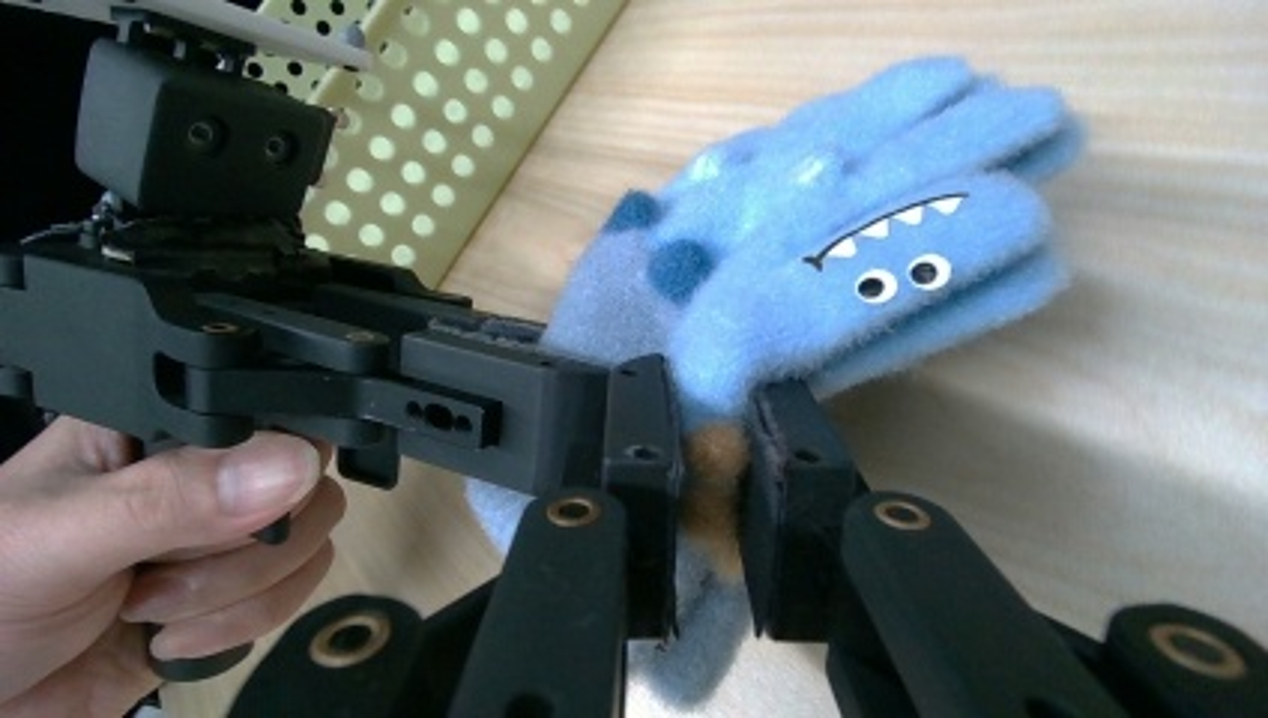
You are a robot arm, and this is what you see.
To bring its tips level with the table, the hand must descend 5.3 cm.
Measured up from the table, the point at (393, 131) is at 5.5 cm.
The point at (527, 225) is 0.0 cm above the table.
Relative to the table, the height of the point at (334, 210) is 5.7 cm.
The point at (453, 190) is 2.1 cm above the table.
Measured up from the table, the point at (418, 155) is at 4.1 cm.
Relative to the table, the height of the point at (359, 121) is 6.7 cm.
